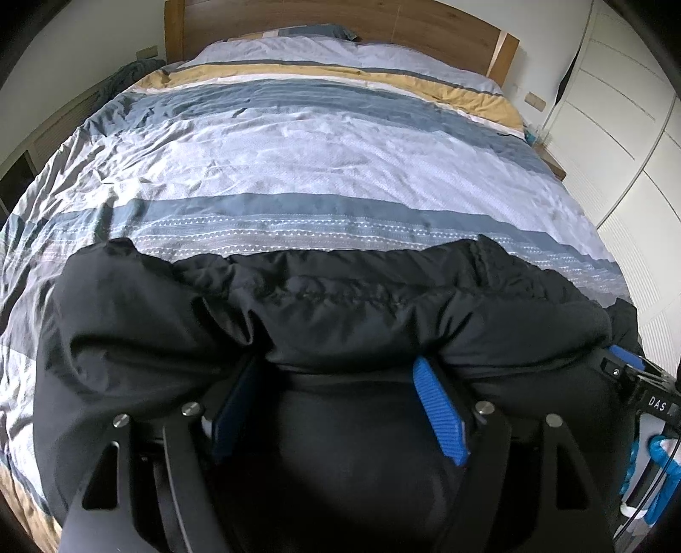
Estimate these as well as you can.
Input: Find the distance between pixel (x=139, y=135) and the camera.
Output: Approximately 418 millimeters.
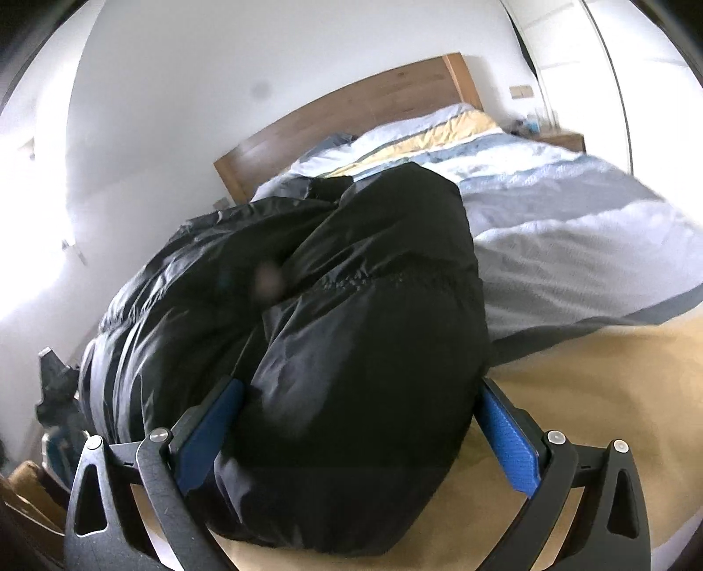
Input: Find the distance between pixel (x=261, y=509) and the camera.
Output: Approximately 72 millimeters.
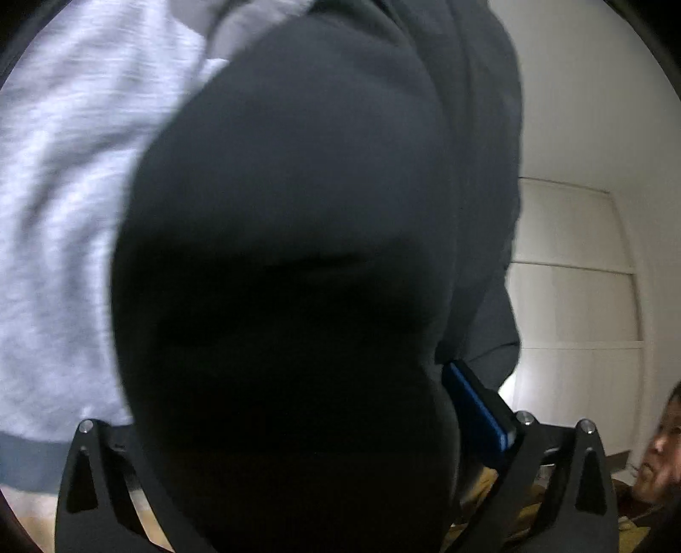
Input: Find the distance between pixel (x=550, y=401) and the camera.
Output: Approximately 1165 millimeters.
